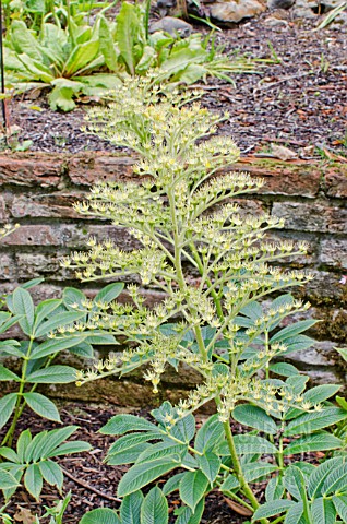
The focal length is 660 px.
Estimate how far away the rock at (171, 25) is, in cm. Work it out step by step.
Edges: (150, 24), (193, 31)
Real size: about 26.5 cm
Size in the image = sqrt((193 - 150)^2 + (31 - 24)^2) = 44 px
Distance = focal length * real size / size in the image = 660 * 26.5 / 44 = 397.5 cm
